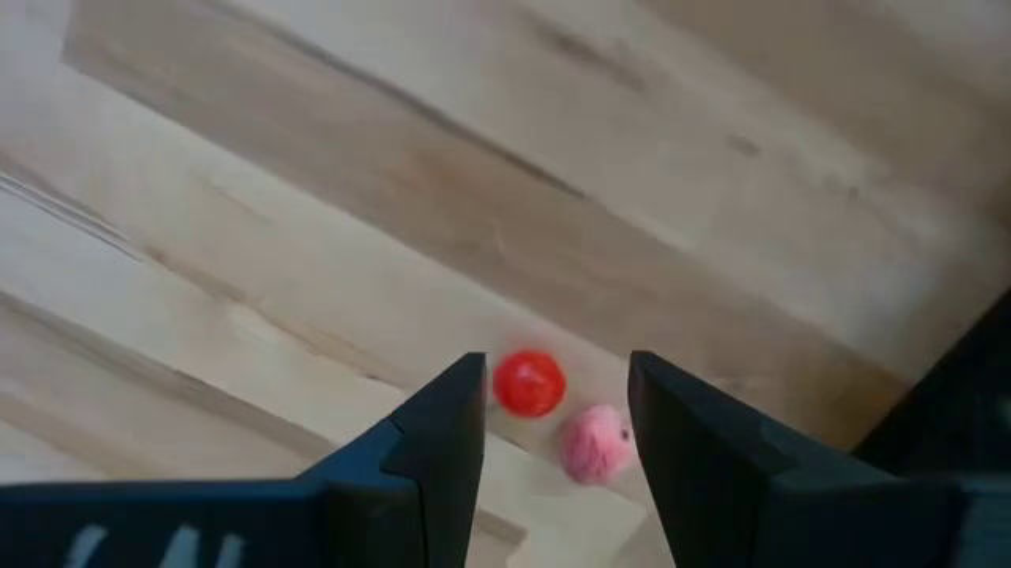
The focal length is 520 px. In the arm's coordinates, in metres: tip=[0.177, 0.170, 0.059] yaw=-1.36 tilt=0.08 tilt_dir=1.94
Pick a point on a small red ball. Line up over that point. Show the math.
Small red ball: at (529, 384)
Going straight down, the gripper lands at: (562, 264)
Error right in the image ≈ -0.010 m
Error up in the image ≈ -0.041 m
Image right, in the arm's axes = (cos(yaw), sin(yaw)) = (cos(-1.36), sin(-1.36)) = (0.209, -0.978)
Image up, in the arm's axes = (-sin(yaw), cos(yaw)) = (0.978, 0.209)
Move = error right * image right + error up * image up = -0.010 * (0.209, -0.978) + (-0.041) * (0.978, 0.209) = (-0.042, 0.001) m
Target = tip + move = (0.177, 0.170) + (-0.042, 0.001) = (0.135, 0.171) m
Distance to move = sqrt((-0.042)^2 + 0.001^2) = 0.042 m
Lined up already (within 0.02 m)? 0.042 >= 0.02, so no
